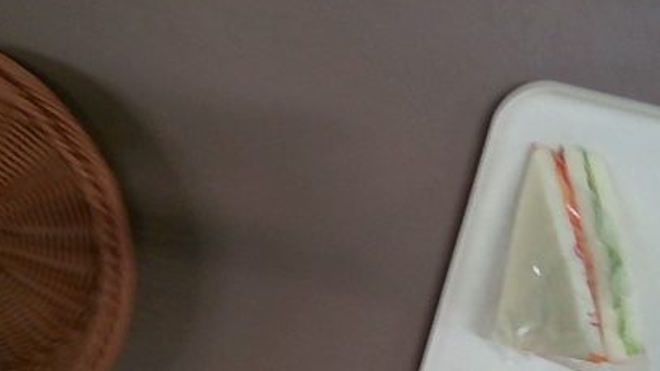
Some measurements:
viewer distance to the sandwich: 422mm
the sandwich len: 142mm
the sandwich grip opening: 82mm
